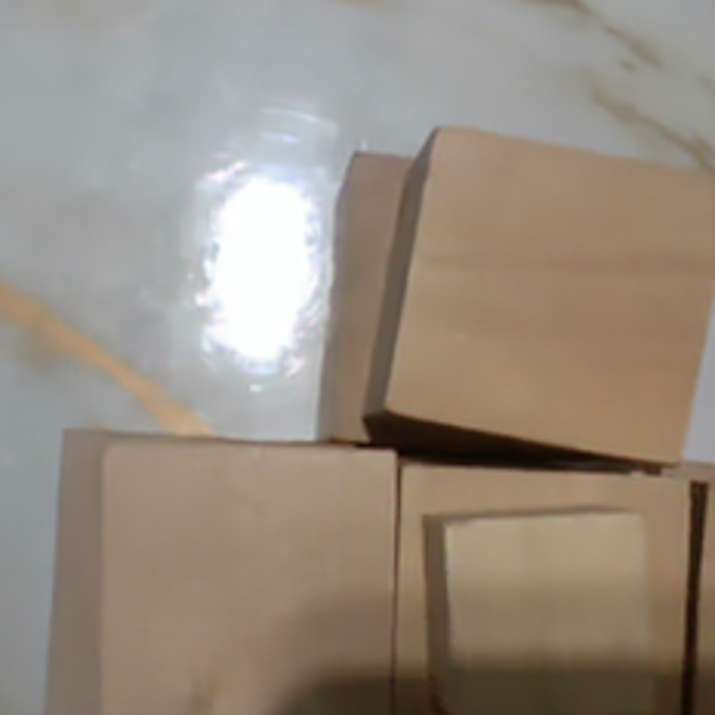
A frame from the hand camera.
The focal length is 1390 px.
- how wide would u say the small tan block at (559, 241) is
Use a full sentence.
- The small tan block at (559, 241) measures 5.2 centimeters across.
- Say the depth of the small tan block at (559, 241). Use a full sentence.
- The distance between the lens and the small tan block at (559, 241) is 22.5 centimeters.
